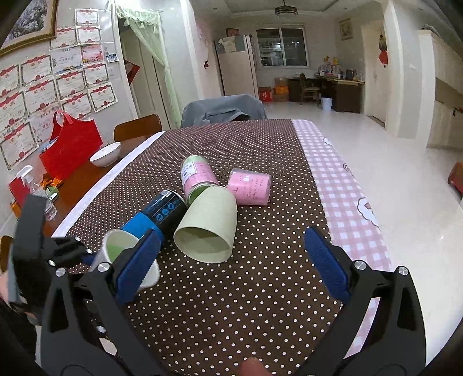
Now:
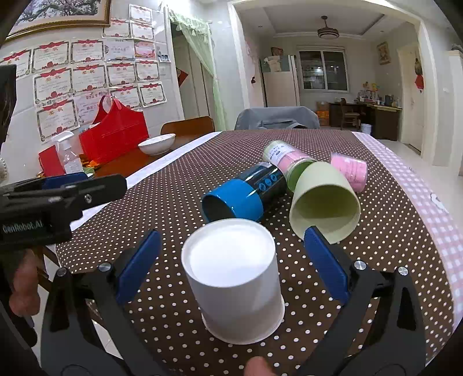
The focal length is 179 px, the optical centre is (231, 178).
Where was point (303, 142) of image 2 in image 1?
[235, 139]
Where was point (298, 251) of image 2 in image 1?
[191, 267]
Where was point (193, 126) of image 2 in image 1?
[141, 127]
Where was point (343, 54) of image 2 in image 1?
[302, 31]
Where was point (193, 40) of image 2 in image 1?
[142, 33]
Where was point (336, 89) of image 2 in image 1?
[296, 65]
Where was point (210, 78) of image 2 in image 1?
[162, 68]
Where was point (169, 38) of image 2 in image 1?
[116, 35]
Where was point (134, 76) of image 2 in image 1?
[83, 83]
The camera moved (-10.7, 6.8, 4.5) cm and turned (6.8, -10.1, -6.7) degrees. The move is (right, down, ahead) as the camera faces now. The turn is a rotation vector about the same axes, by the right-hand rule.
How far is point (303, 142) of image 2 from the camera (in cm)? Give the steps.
Match in image 1: (235, 139)
Lens distortion: too large to triangulate
Depth: about 52.7 cm
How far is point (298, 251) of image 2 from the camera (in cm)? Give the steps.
Match in image 1: (191, 267)
Lens distortion: too large to triangulate
Depth: about 17.5 cm
